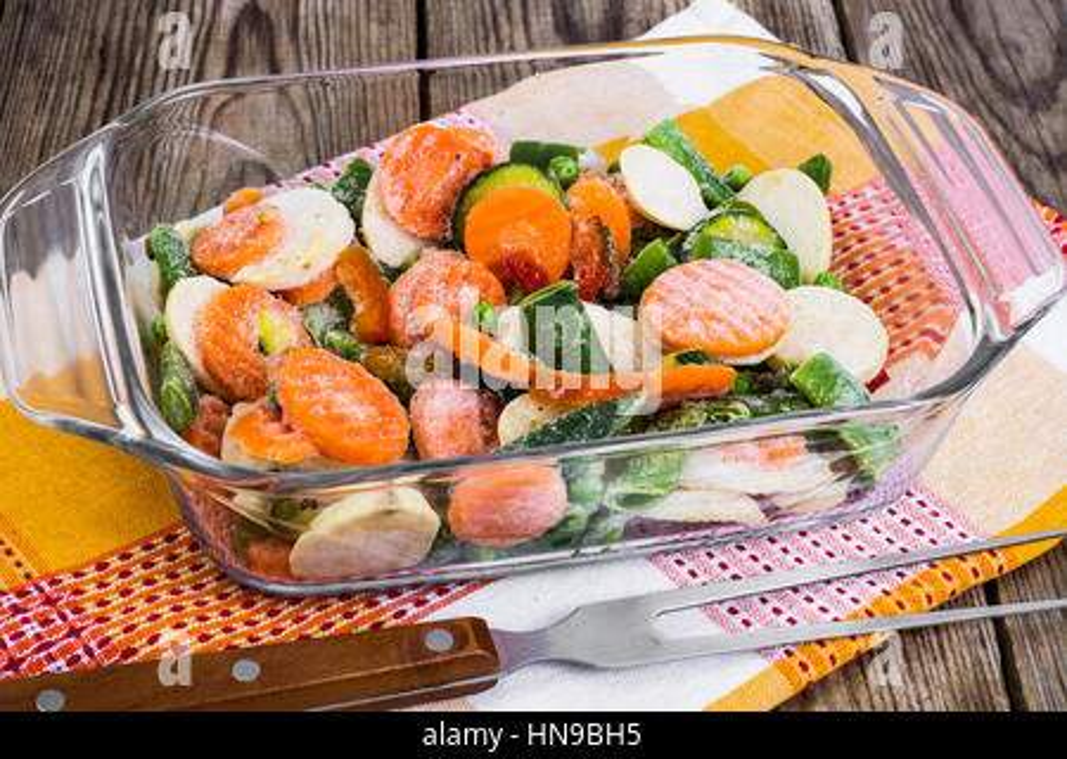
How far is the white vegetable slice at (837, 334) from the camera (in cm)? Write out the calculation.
Opposite edges: (790, 323), (888, 346)
Actual size ≈ 2.9 cm
Apparent size = √((888 − 790)² + (346 − 323)²) = 101 px
Focal length ≈ 2150 px
Depth = focal length × actual size ÷ apparent size = 2150 × 2.9 ÷ 101 = 61.7 cm
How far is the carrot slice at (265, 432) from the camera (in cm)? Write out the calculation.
Opposite edges: (222, 440), (321, 454)
Actual size ≈ 2.6 cm
Apparent size = √((321 − 222)² + (454 − 440)²) = 100 px
Depth = focal length × actual size ÷ apparent size = 2150 × 2.6 ÷ 100 = 55.9 cm
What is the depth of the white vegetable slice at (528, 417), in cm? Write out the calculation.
Opposite edges: (500, 447), (566, 409)
Actual size ≈ 2.0 cm
Apparent size = √((566 − 500)² + (447 − 409)²) = 76 px
Depth = focal length × actual size ÷ apparent size = 2150 × 2.0 ÷ 76 = 56.6 cm
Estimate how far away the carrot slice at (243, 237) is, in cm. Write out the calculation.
Opposite edges: (194, 266), (280, 210)
Actual size ≈ 2.9 cm
Apparent size = √((280 − 194)² + (266 − 210)²) = 103 px
Depth = focal length × actual size ÷ apparent size = 2150 × 2.9 ÷ 103 = 60.5 cm
